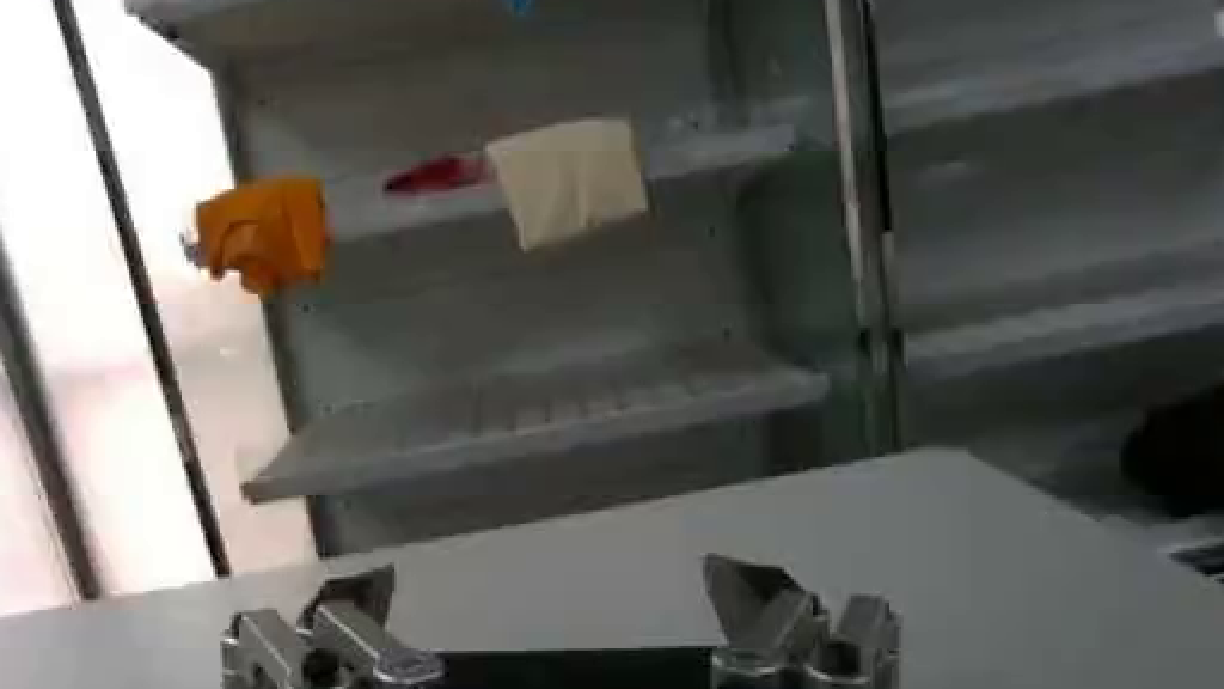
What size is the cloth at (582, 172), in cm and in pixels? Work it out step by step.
Physical size ≈ 19.3 cm
Edge pixels: (506, 198), (636, 155)
Apparent size = √((636 − 506)² + (198 − 155)²) = 137 px
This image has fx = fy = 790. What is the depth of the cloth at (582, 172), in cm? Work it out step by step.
Distance from the camera = focal length × physical size / apparent size = 790 × 19.3 / 137 = 111.3 cm
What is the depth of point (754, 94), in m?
1.320
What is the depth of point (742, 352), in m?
1.434
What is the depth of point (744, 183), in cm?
143.0
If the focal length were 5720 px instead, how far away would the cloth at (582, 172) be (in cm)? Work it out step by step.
Distance from the camera = focal length × physical size / apparent size = 5720 × 19.3 / 137 = 805.8 cm
